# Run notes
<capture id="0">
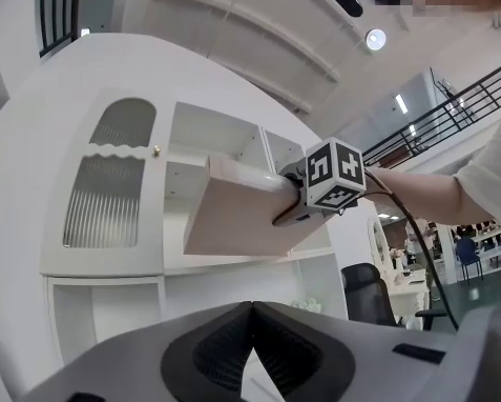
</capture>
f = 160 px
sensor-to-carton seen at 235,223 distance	12.3 inches.
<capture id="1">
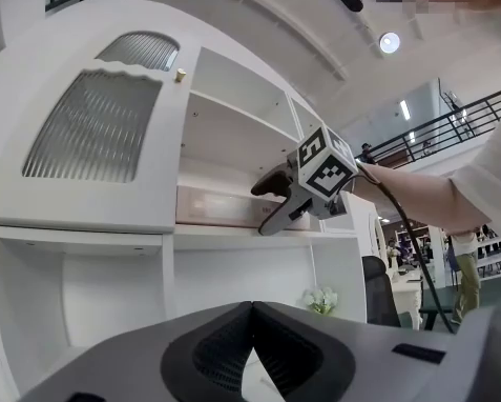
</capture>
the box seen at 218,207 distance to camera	9.7 inches.
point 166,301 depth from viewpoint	6.3 inches.
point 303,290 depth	24.1 inches.
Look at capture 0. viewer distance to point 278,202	11.4 inches.
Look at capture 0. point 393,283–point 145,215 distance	82.4 inches.
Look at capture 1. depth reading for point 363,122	169.5 inches.
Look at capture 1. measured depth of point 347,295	21.1 inches.
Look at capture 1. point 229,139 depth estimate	18.4 inches.
